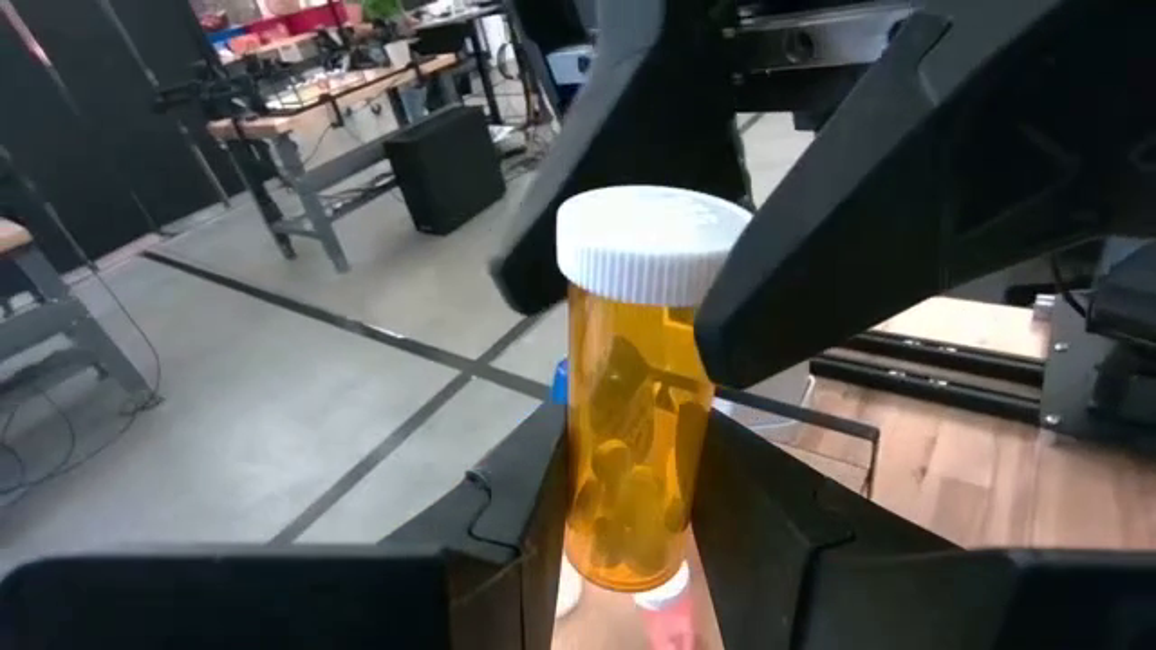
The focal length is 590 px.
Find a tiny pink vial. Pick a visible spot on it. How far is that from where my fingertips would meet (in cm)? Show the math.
Where the fingertips would meet: pixel (635, 432), depth ≈ 11.0 cm
Tiny pink vial: pixel (663, 603), depth ≈ 25.4 cm
Forward = object depth − fingertip depth = 25.4 − 11.0 = 14.4 cm
Right of the fingertips ≈ 2.6 cm
Down from the fingertips ≈ 10.1 cm
Straight-line distance = √(forward² + right² + down²) = √(14.4² + 2.6² + 10.1²) = 17.8 cm
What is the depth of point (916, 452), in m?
0.522
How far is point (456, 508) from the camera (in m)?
0.066
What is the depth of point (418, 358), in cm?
232.4
